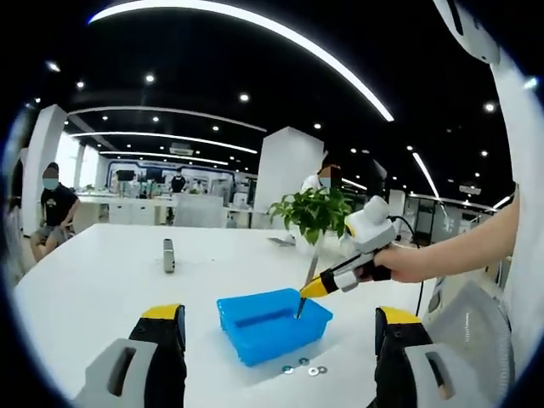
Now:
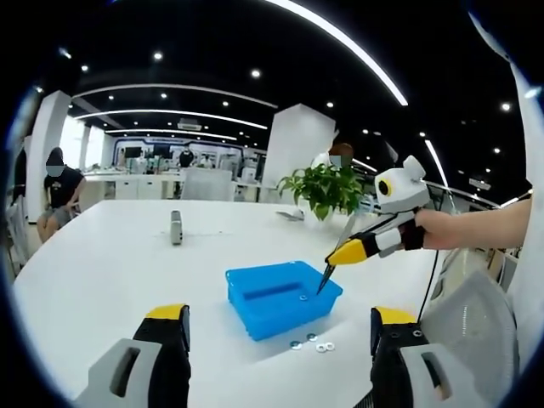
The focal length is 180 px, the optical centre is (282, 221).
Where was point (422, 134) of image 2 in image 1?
[409, 148]
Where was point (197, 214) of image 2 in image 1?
[189, 242]
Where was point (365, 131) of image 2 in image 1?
[353, 150]
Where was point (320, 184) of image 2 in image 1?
[309, 209]
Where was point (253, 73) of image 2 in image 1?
[242, 97]
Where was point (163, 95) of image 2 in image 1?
[155, 119]
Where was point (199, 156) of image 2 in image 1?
[191, 181]
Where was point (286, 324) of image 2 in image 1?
[277, 350]
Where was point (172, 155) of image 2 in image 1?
[165, 179]
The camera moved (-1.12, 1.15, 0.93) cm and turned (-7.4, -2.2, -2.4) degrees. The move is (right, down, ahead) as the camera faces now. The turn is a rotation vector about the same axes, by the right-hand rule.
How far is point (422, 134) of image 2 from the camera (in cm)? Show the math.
Match in image 1: (409, 148)
Lens distortion: too large to triangulate
Depth ≈ 249.6 cm
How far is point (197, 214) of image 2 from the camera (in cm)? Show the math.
Match in image 1: (189, 242)
Lens distortion: too large to triangulate
Depth ≈ 74.5 cm
